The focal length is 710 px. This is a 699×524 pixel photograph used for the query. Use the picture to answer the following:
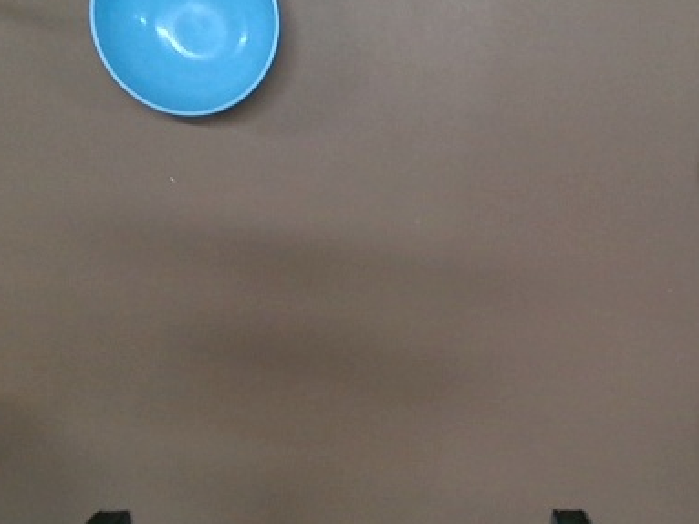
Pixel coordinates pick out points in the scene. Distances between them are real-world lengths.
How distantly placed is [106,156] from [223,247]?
0.119 metres

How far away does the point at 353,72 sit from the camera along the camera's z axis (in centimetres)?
57.1

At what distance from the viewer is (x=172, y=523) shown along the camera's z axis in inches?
26.32

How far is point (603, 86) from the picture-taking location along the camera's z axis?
1.876ft

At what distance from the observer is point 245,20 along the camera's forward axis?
543 mm

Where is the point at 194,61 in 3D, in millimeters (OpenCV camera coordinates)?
(-120, -156, 555)

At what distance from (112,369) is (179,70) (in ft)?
0.874

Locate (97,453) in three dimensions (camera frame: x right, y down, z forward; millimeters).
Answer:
(-227, 173, 652)

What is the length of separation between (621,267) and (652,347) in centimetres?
8.3

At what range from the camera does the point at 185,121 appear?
581 mm

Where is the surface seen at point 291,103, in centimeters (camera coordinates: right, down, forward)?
(-4.7, -12.9, 57.7)

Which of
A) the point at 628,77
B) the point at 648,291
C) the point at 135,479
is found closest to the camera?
the point at 628,77

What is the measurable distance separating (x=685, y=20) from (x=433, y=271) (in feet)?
0.957

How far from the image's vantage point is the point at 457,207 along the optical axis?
1.956 feet

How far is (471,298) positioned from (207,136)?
262mm

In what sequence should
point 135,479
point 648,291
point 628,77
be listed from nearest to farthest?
point 628,77 < point 648,291 < point 135,479

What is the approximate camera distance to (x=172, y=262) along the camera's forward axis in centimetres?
60.9

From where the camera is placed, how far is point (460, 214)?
1.962 ft

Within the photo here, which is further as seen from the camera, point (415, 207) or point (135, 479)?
point (135, 479)

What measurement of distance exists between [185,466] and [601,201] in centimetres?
44.1

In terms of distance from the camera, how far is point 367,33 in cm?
56.3

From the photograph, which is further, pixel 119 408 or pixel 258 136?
pixel 119 408

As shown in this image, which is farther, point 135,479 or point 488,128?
point 135,479
